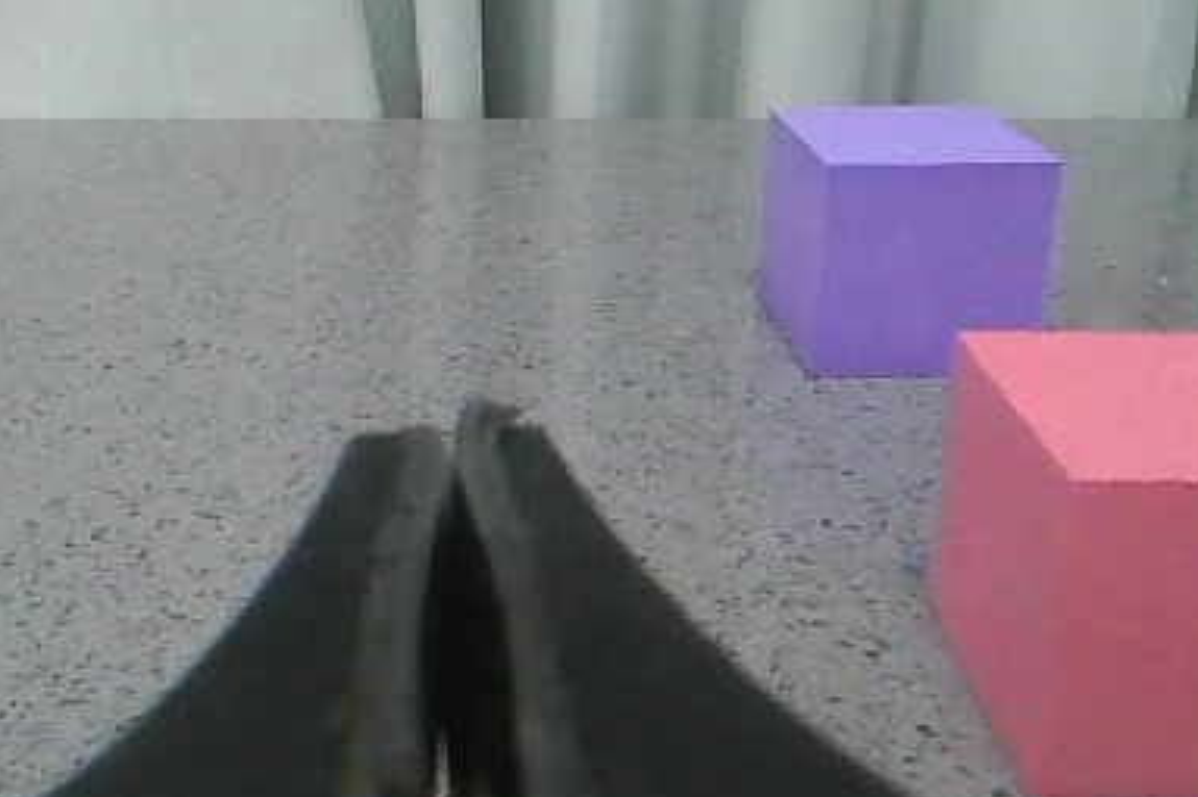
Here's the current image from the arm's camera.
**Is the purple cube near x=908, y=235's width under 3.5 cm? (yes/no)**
No

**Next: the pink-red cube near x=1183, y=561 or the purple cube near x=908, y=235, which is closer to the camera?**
The pink-red cube

